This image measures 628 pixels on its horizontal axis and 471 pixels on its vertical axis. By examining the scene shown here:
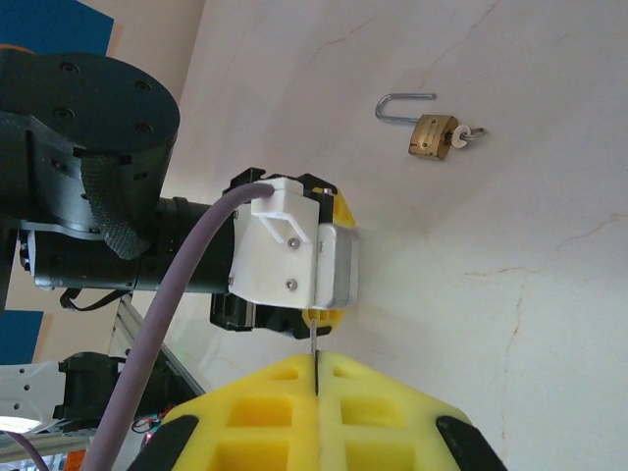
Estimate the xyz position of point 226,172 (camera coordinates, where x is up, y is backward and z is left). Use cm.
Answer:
(8.5, -52.0, 11.6)

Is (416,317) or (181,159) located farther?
(181,159)

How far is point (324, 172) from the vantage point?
0.365 m

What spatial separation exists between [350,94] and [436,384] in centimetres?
25.5

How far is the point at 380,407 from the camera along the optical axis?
0.236 ft

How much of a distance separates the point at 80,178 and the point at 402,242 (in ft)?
0.685

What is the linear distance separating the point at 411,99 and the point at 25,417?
0.468 meters

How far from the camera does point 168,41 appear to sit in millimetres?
726

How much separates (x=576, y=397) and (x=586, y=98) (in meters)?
0.157

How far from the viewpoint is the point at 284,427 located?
0.201 feet

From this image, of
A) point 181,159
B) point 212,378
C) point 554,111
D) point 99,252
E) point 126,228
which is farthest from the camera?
point 181,159

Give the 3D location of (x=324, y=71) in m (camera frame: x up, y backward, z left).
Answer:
(0.168, -0.394, -0.013)

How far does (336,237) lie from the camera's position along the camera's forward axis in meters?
0.182

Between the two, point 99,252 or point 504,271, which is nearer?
point 99,252

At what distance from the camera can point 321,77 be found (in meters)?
0.395

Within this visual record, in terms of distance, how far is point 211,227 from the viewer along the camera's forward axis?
130 mm

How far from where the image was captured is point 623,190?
189 millimetres

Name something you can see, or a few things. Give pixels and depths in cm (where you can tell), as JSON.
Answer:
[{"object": "brass padlock", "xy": [432, 135], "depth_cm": 26.5}, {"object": "key", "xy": [312, 339]}]
